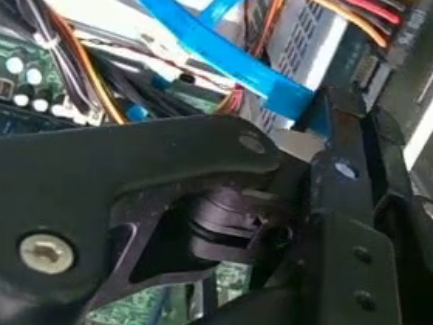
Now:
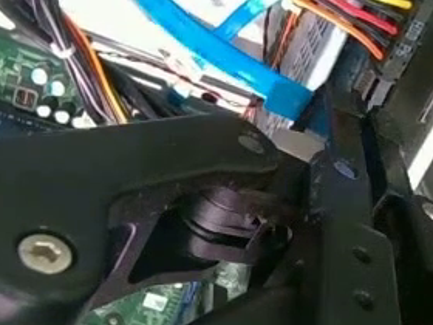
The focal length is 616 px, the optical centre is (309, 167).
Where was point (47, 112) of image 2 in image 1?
[24, 101]
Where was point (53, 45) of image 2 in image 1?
[37, 36]
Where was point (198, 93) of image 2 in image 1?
[178, 74]
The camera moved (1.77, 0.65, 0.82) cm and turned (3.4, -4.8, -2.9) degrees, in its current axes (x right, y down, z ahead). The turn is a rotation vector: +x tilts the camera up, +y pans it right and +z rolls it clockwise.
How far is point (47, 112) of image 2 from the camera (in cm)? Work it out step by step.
Match in image 1: (24, 101)
Lens distortion: small
With the camera's turn undone = (24, 101) rotated by (-3.4, 4.8, 2.9) degrees = (88, 127)
Shift in x = 88 - 47 = 41 px
Pixels from centre = 88 - 309 = -221 px
Depth = (focal length * move right - pixels from centre * move ahead) / shift = (616 * 1.77 - (-221) * 0.82) / 41 = (1090.32 - (-181.22)) / 41 = 1271.54 / 41 = 31.0 cm
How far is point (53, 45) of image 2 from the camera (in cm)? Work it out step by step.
Match in image 1: (37, 36)
Lens distortion: small
With the camera's turn undone = (37, 36) rotated by (-3.4, 4.8, 2.9) degrees = (105, 66)
Shift in x = 105 - 53 = 52 px
Pixels from centre = 105 - 309 = -204 px
Depth = (focal length * move right - pixels from centre * move ahead) / shift = (616 * 1.77 - (-204) * 0.82) / 52 = (1090.32 - (-167.28)) / 52 = 1257.6 / 52 = 24.2 cm
